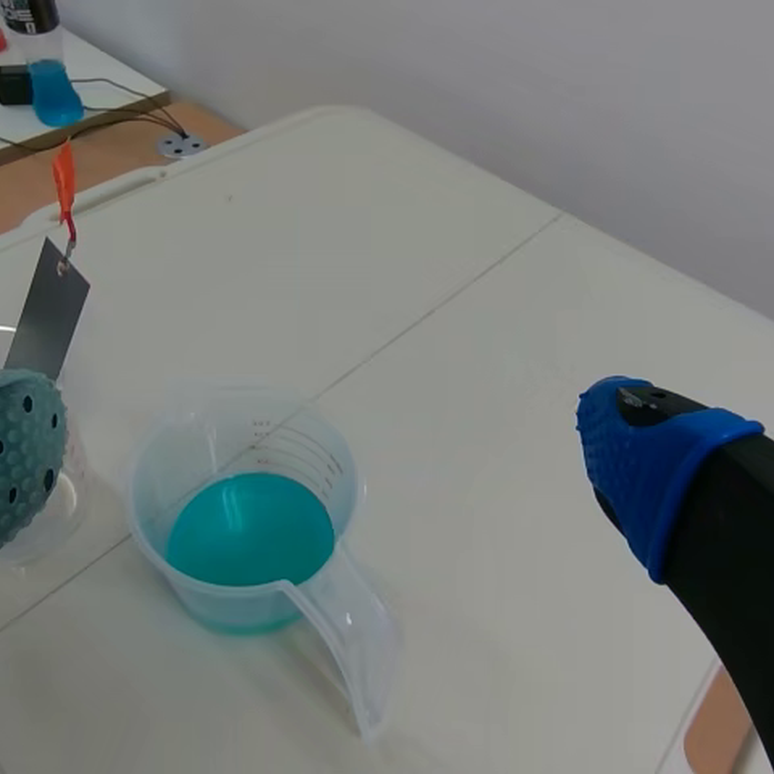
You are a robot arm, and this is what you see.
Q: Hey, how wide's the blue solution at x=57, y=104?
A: Roughly 6.3 cm.
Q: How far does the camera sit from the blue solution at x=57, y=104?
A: Roughly 93.7 cm.
